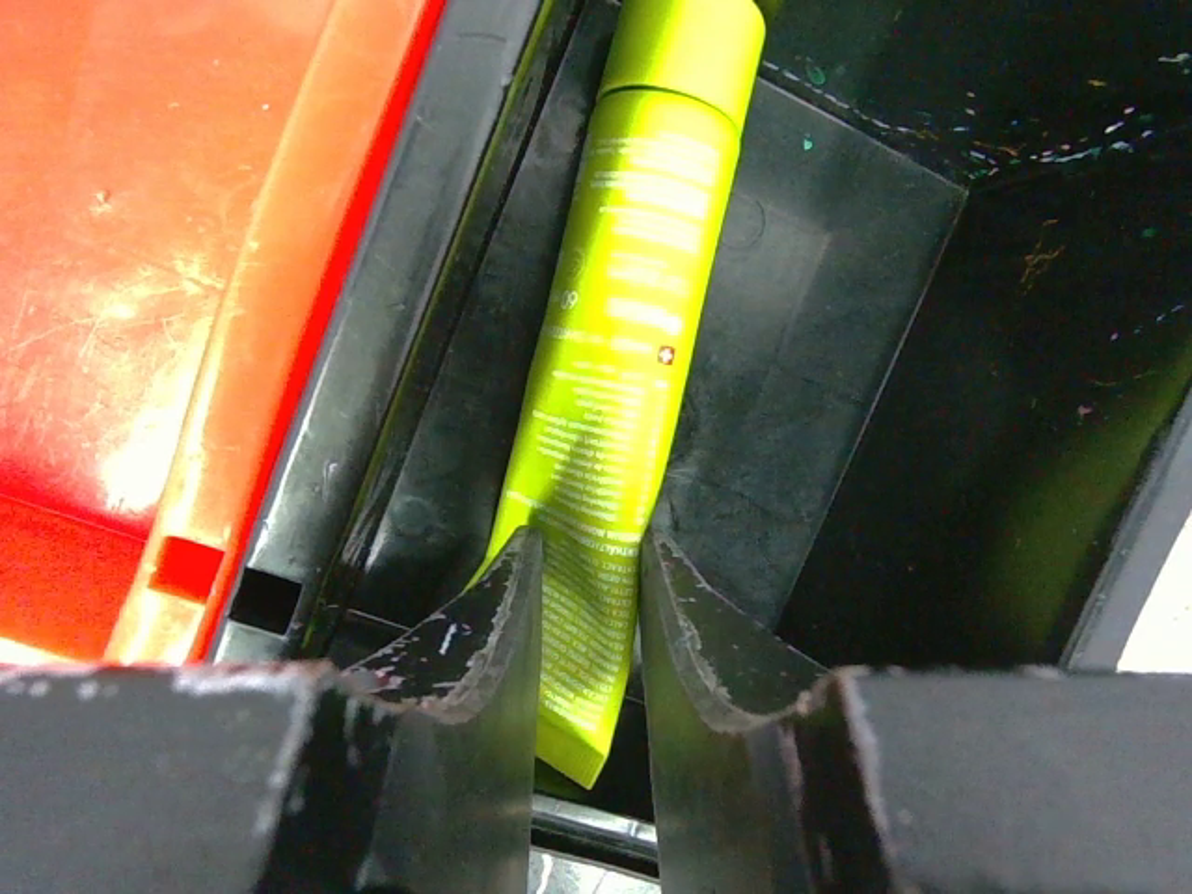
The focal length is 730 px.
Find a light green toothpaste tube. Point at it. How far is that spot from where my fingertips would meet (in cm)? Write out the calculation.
Where the fingertips would meet: at (594, 550), depth ≈ 14.9 cm
Light green toothpaste tube: at (609, 367), depth ≈ 12.7 cm
Forward = object depth - fingertip depth = 12.7 - 14.9 = -2.2 cm
Right of the fingertips ≈ 0.3 cm
Down from the fingertips ≈ -3.4 cm
Total distance = sqrt(forward^2 + right^2 + down^2) = sqrt((-2.2)^2 + 0.3^2 + (-3.4)^2) = 4.1 cm
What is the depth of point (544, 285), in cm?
15.8
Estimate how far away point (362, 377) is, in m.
0.083
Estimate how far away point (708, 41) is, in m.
0.121
